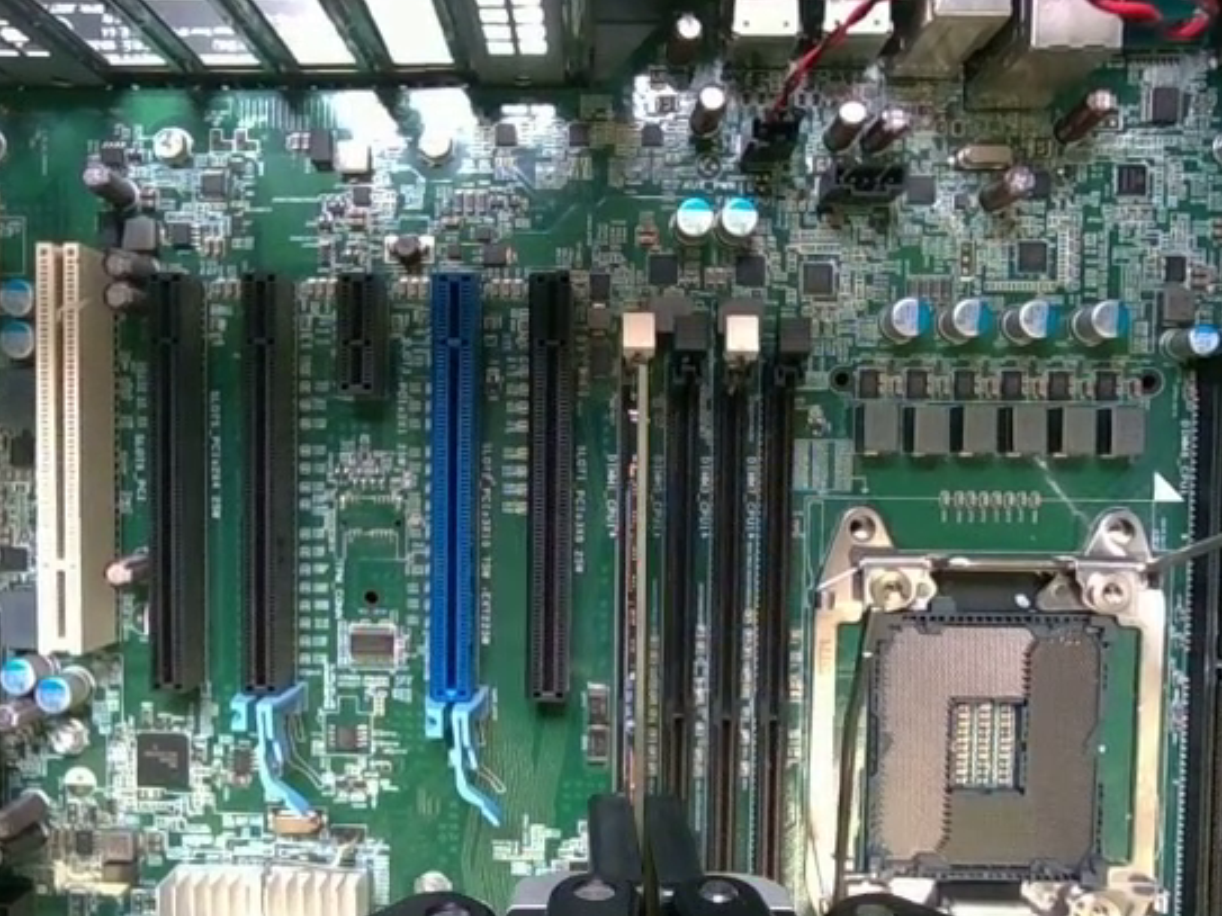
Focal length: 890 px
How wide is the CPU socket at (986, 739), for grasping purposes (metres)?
about 0.051 metres
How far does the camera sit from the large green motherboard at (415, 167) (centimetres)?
about 19.4 centimetres
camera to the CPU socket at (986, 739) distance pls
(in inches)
about 7.6 inches
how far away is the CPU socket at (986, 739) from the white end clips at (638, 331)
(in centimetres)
about 11.7 centimetres
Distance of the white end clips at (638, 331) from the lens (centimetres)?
about 17.5 centimetres
